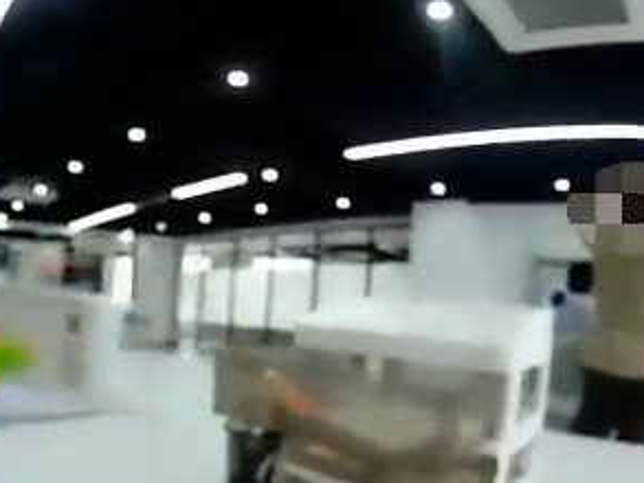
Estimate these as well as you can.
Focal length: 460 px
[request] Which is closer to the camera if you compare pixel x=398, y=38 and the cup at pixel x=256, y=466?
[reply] The closer one is the cup at pixel x=256, y=466.
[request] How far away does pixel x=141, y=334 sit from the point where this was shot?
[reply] 558.7 cm, roughly.
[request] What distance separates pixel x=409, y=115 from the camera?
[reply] I'd say 375.3 cm.
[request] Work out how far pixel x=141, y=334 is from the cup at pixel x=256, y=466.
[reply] Roughly 563.3 cm.
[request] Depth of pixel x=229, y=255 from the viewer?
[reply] Close to 562.3 cm.
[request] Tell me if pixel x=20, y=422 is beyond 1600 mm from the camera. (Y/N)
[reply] N
